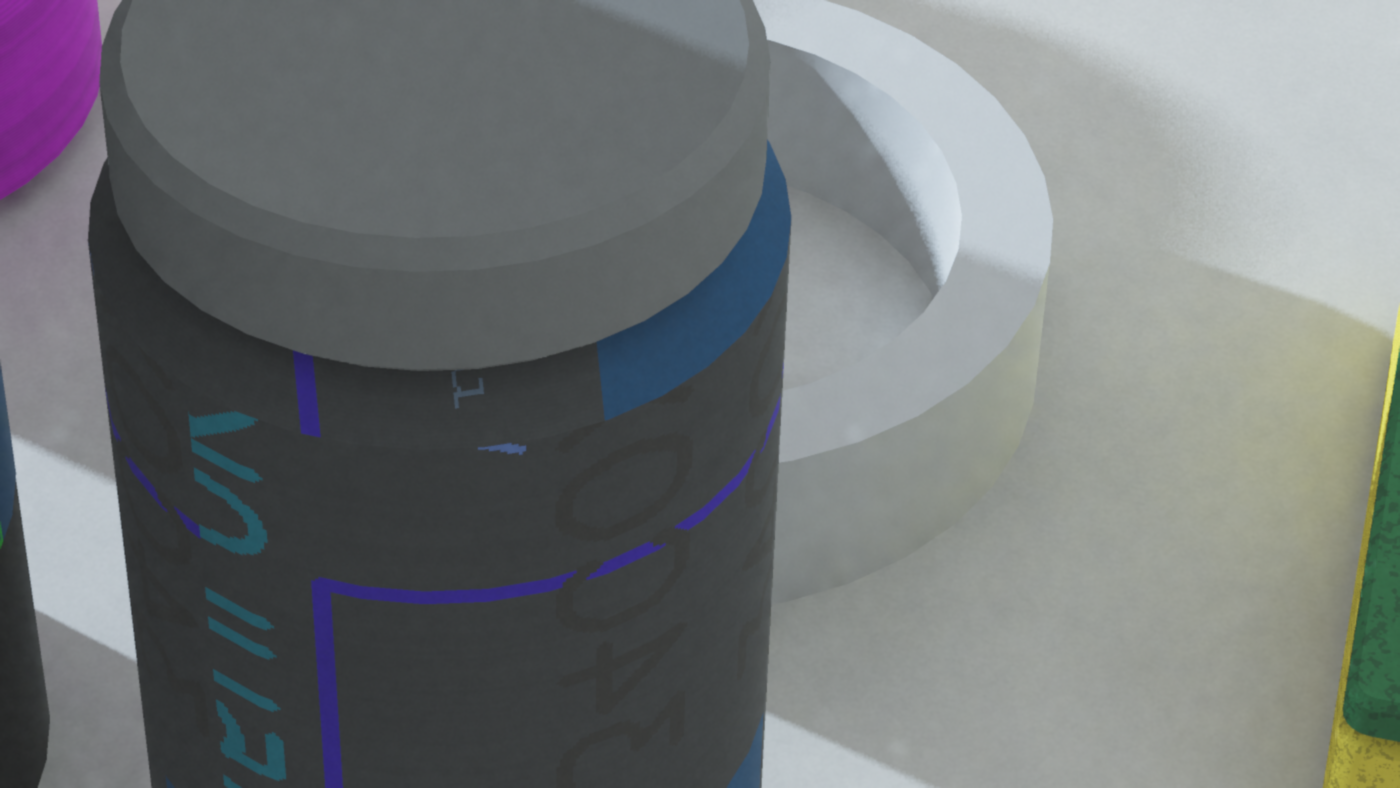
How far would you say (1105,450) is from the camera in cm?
47.1

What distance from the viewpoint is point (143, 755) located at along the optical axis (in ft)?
1.41

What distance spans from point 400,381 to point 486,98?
0.086 feet

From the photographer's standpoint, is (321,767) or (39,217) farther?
(39,217)

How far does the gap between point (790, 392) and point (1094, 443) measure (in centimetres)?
5.0

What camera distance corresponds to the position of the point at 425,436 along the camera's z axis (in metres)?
0.32

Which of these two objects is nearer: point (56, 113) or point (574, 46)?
point (574, 46)

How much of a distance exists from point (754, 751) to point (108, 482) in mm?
120

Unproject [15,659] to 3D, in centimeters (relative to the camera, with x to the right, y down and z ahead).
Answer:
(-7.6, 3.0, 40.8)

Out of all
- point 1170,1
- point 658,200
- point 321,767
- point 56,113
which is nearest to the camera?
point 658,200

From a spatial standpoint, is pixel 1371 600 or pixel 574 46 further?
pixel 1371 600

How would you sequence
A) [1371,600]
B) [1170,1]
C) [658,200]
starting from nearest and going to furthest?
[658,200]
[1371,600]
[1170,1]

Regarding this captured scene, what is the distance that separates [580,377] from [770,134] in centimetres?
19.0

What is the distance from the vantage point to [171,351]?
0.32m

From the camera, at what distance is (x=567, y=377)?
319 millimetres

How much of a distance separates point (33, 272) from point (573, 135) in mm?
192

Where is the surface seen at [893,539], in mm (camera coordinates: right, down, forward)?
(24, 18, 452)

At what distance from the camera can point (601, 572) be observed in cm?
33.2

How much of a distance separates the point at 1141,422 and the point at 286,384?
183 millimetres

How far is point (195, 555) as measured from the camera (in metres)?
0.34

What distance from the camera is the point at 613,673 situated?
1.122 feet

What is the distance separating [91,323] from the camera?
19.06 inches

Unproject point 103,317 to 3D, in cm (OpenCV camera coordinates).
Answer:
(-5.4, -0.7, 33.3)
